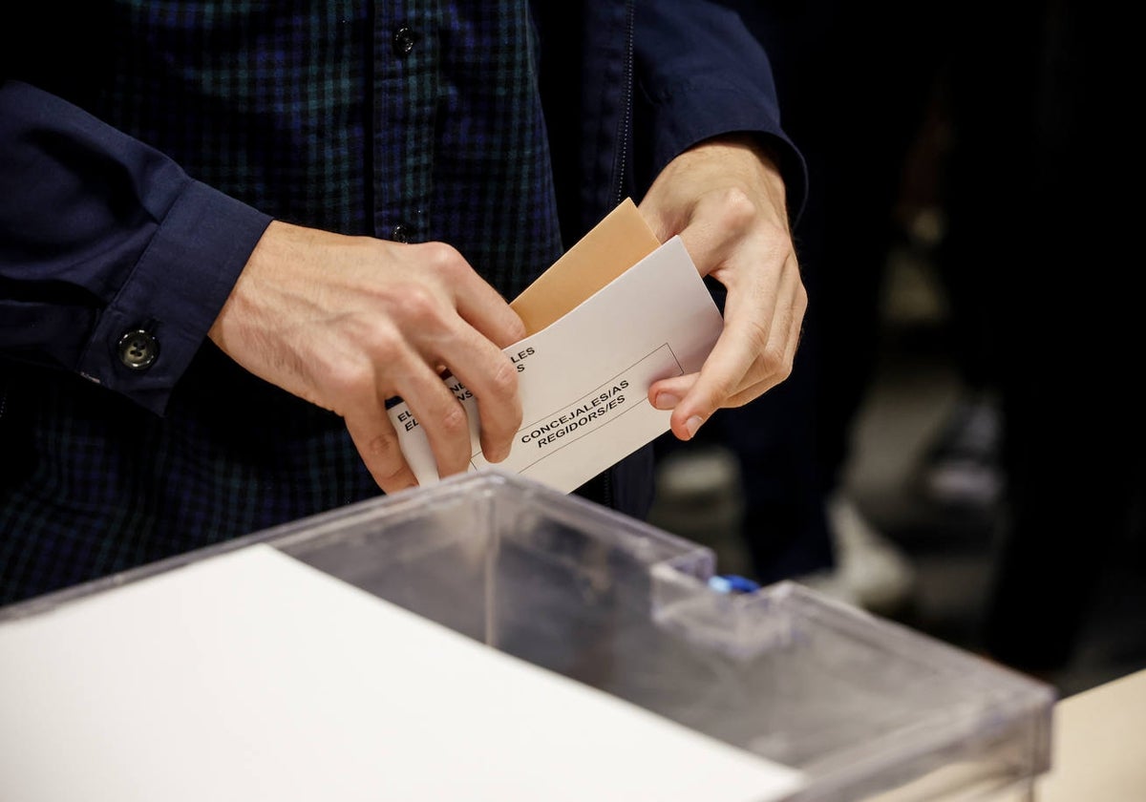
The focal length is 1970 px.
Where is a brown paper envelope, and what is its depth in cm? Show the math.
Pixel: (586, 267)
Edges: (521, 319), (644, 220)
Apparent span = √((644 - 521)² + (319 - 220)²) = 158 px
Real span ≈ 7.2 cm
Depth = focal length · real span / apparent span = 1970 · 7.2 / 158 = 89.8 cm
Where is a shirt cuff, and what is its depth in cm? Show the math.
Pixel: (173, 296)
Edges: (114, 390), (233, 200)
Apparent span = √((233 - 114)² + (390 - 200)²) = 224 px
Real span ≈ 10.3 cm
Depth = focal length · real span / apparent span = 1970 · 10.3 / 224 = 90.6 cm
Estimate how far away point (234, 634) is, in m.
0.706
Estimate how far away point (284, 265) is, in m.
0.899
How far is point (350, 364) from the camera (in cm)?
85.6
